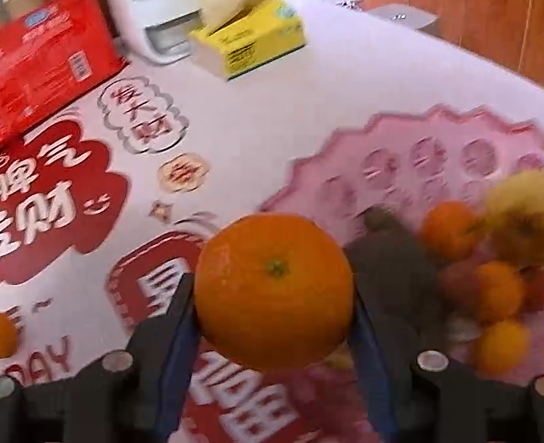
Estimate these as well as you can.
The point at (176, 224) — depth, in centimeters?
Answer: 34.5 centimeters
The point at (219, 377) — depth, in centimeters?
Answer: 25.0 centimeters
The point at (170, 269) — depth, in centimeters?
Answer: 31.4 centimeters
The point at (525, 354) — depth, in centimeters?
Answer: 21.5 centimeters
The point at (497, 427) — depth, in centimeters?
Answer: 6.6 centimeters
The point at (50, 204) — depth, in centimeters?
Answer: 38.5 centimeters
